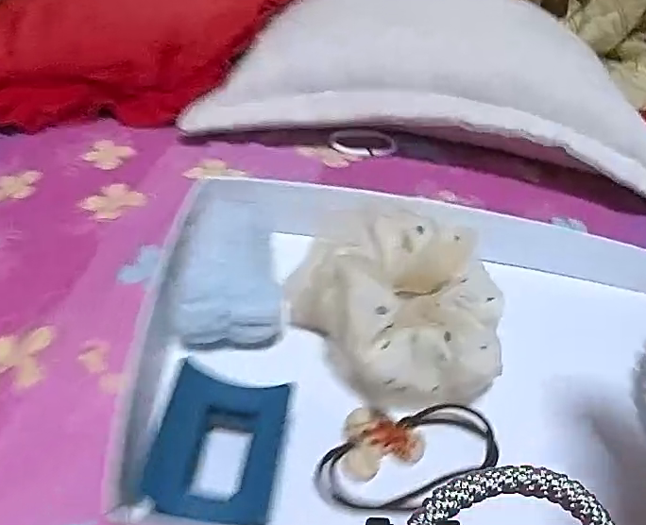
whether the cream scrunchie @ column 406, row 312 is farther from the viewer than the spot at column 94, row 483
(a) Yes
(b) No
a
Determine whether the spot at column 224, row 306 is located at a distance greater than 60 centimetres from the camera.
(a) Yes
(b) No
b
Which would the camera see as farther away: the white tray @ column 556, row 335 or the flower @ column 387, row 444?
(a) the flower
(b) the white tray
b
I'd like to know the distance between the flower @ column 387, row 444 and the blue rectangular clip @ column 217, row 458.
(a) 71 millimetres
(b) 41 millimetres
a
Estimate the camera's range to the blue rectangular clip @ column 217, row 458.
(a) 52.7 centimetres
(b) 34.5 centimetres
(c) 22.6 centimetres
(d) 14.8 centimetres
c
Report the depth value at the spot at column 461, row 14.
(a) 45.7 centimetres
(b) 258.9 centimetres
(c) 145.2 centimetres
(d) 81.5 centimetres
a
